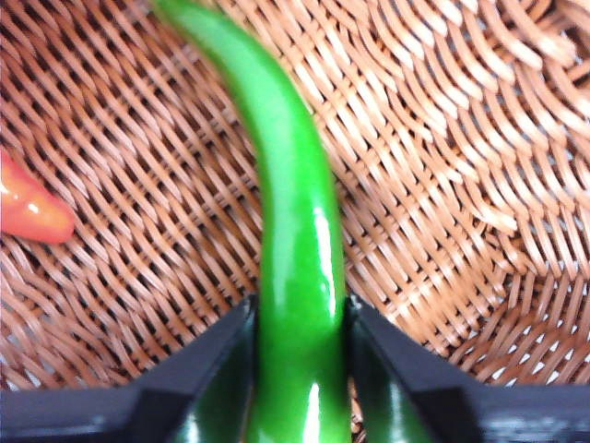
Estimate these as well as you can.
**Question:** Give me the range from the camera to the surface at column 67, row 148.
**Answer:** about 14.2 cm

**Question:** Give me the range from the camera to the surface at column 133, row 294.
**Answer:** about 14.8 cm

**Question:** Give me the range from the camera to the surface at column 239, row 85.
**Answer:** about 11.7 cm

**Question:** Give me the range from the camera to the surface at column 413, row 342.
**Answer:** about 9.1 cm

